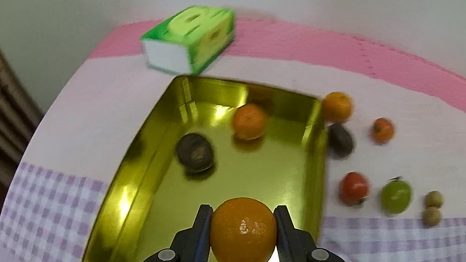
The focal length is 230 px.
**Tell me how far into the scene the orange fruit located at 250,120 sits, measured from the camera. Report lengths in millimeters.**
239 millimeters

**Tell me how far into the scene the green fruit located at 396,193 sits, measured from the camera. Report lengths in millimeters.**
194 millimeters

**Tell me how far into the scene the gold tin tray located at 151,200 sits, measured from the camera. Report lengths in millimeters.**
219 millimeters

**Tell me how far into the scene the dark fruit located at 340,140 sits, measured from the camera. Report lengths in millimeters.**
232 millimeters

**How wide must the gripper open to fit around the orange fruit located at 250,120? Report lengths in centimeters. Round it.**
4 centimeters

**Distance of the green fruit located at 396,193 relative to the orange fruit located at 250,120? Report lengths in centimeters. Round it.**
17 centimeters

